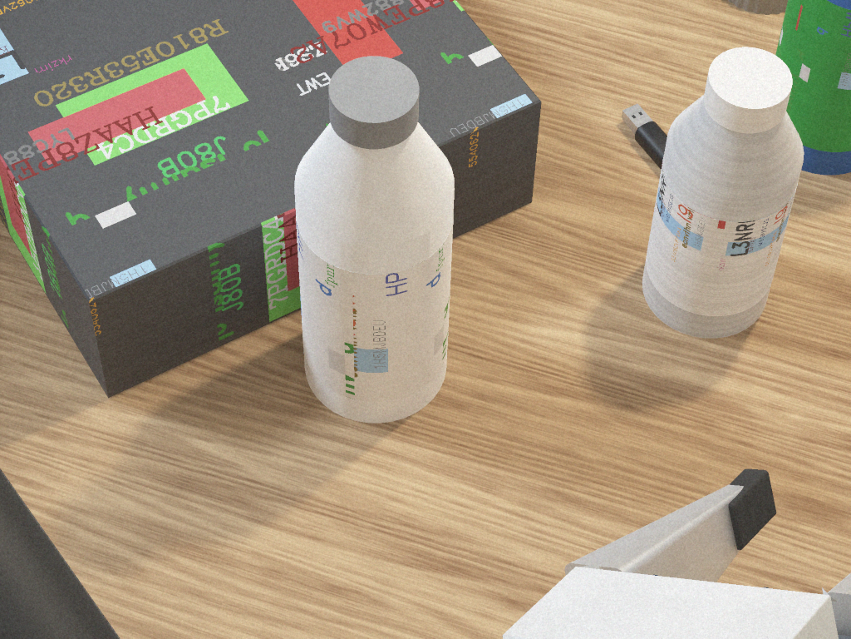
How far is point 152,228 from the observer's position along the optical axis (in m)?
0.74

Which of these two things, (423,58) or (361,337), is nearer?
(361,337)

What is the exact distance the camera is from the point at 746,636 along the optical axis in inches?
19.35

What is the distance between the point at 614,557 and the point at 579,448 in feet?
0.64

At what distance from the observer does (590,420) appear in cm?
76.6

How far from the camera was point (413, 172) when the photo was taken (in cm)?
66.8

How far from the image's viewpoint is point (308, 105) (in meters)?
0.78

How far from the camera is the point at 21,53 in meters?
0.79

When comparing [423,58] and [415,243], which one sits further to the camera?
[423,58]

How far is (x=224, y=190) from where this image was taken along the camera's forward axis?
74.8 centimetres

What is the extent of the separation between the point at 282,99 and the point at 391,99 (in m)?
0.14

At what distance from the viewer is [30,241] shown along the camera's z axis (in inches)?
30.55

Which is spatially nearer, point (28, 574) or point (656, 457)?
point (28, 574)

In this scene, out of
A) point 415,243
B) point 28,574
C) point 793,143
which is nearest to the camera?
point 28,574

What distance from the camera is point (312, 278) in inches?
27.83

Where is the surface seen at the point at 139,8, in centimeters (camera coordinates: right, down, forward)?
(-11.7, -12.6, 80.4)

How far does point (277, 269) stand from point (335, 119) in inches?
4.94

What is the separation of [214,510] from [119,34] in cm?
19.9

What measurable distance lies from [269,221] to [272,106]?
0.189 feet

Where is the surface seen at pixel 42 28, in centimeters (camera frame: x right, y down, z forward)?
(-15.4, -11.7, 79.7)

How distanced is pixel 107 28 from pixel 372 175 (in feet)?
0.62

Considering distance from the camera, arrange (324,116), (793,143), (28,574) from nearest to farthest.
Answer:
(28,574)
(793,143)
(324,116)

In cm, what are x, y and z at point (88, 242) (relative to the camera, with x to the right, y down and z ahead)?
(-12.5, -2.9, 73.3)
